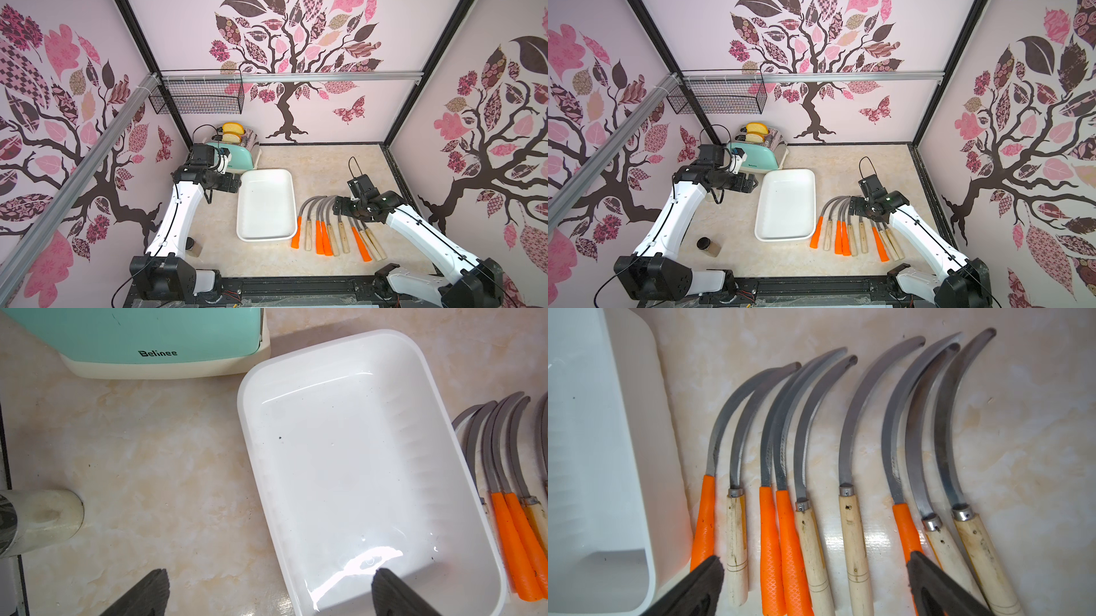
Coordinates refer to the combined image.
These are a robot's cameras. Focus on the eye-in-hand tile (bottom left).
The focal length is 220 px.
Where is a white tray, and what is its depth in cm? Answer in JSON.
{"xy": [342, 457], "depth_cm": 32.5}
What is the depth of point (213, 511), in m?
0.30
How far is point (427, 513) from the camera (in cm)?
32.1
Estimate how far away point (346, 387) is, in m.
0.34
